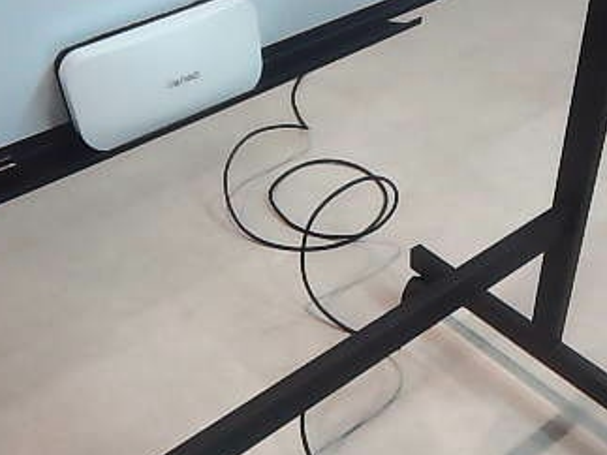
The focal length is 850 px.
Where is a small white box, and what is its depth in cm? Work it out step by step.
Pixel: (143, 76)
Edge pixels: (68, 105), (260, 38)
Size in pixels = √((260 − 68)² + (105 − 38)²) = 203 px
Real size ≈ 13.0 cm
Depth = focal length × real size ÷ size in pixels = 850 × 13.0 ÷ 203 = 54.4 cm
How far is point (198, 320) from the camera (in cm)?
137.3
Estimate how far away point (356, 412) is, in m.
1.226
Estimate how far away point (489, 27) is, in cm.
207.0
